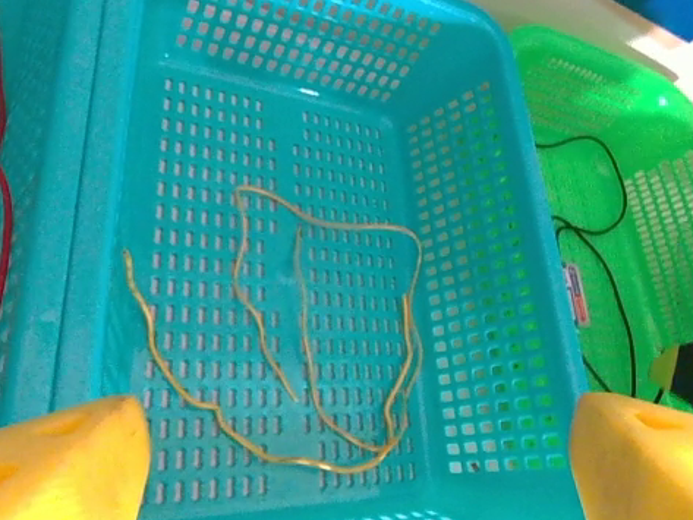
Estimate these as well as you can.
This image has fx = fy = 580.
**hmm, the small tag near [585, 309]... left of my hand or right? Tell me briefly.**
Right!

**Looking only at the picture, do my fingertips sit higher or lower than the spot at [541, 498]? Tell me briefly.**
The fingertips are higher in the picture.

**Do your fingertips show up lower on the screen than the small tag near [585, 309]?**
Yes.

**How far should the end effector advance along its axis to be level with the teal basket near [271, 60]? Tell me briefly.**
Something like 0.334 m.

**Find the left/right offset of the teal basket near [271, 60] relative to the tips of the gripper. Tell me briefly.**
Roughly 0.058 m left for the teal basket near [271, 60].

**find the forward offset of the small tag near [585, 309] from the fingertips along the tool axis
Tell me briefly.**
Looks like 0.337 m.

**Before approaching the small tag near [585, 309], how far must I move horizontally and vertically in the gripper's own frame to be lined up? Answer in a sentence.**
To center the small tag near [585, 309] on the tool axis, the gripper moves 0.197 m right and 0.217 m down.

